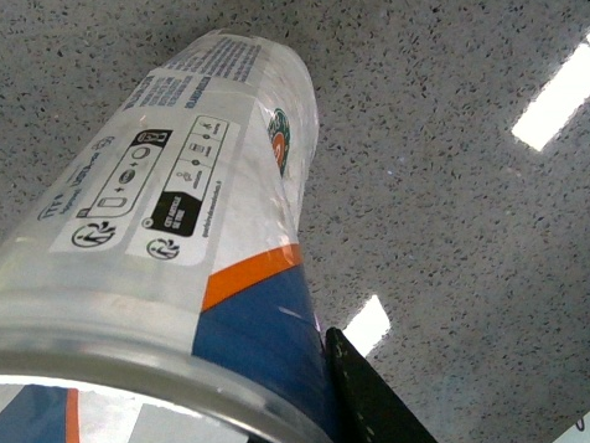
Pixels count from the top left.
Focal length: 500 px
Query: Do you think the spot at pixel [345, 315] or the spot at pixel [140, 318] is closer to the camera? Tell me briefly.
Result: The spot at pixel [140, 318] is closer to the camera.
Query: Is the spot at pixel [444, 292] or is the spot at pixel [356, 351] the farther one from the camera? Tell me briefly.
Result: I think the spot at pixel [444, 292].
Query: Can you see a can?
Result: Yes
